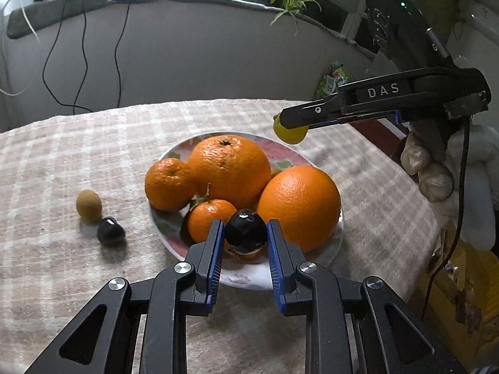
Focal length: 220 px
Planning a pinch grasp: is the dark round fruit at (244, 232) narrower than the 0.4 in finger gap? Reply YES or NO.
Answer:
NO.
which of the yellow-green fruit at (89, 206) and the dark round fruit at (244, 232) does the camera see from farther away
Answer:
The yellow-green fruit.
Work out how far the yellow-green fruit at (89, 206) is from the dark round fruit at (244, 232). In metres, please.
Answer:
Around 0.136 m.
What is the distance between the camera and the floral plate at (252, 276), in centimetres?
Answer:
Around 13.7 cm.
